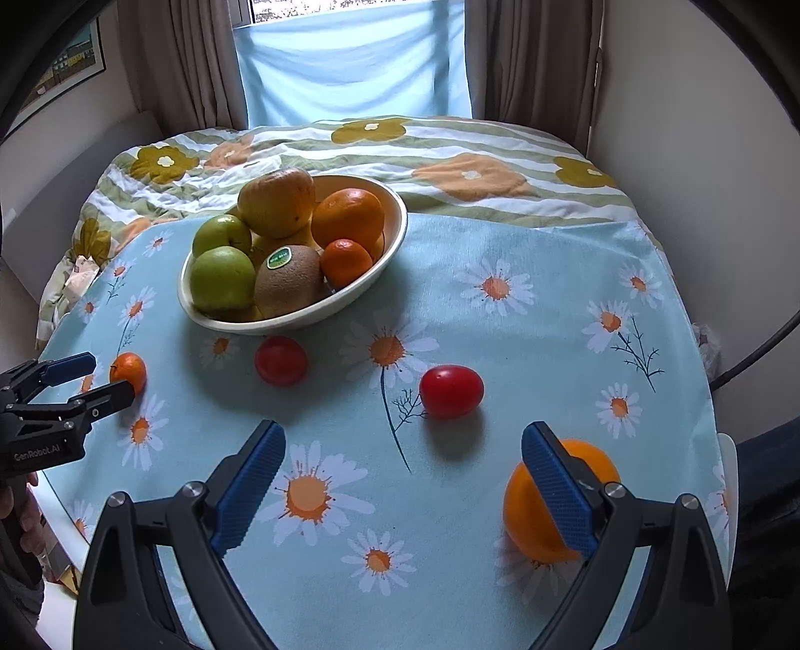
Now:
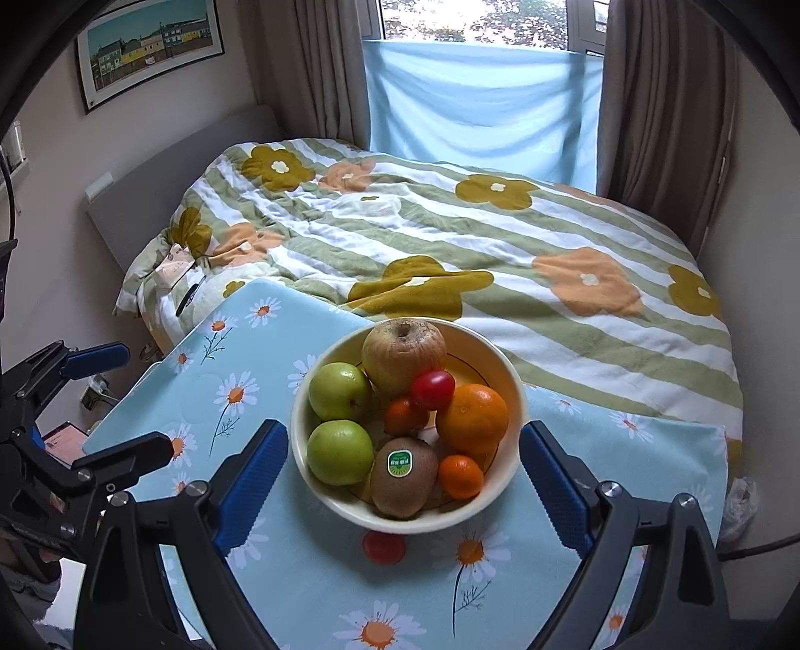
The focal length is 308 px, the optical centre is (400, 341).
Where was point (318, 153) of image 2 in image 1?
[199, 142]
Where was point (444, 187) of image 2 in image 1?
[320, 138]
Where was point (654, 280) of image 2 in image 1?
[539, 169]
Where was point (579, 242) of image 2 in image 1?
[456, 151]
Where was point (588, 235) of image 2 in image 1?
[465, 145]
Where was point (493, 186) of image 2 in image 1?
[367, 127]
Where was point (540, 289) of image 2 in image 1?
[422, 187]
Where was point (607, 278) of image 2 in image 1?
[489, 170]
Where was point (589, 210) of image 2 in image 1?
[463, 127]
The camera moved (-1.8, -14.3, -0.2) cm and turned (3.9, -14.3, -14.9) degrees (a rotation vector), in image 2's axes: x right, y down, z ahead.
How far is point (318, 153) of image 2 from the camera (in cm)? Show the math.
Match in image 1: (199, 142)
Lens distortion: too large to triangulate
Estimated depth ≈ 119.8 cm
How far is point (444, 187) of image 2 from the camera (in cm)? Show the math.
Match in image 1: (320, 138)
Lens distortion: too large to triangulate
Estimated depth ≈ 92.7 cm
